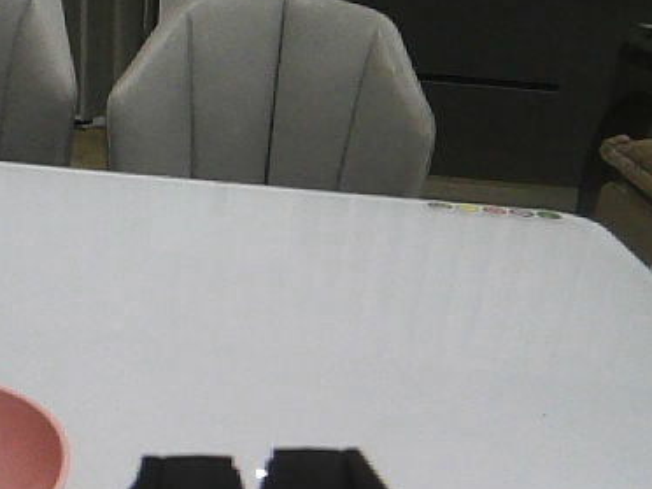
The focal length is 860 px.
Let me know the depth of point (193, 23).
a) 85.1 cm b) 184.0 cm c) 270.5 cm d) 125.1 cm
d)
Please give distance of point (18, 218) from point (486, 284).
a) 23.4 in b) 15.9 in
b)
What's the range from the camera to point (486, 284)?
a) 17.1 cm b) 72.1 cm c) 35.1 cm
b)
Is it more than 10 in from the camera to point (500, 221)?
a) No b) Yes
b)
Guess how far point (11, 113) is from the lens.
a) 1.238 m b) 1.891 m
a)
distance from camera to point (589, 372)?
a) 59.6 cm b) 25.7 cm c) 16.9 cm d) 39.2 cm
a)
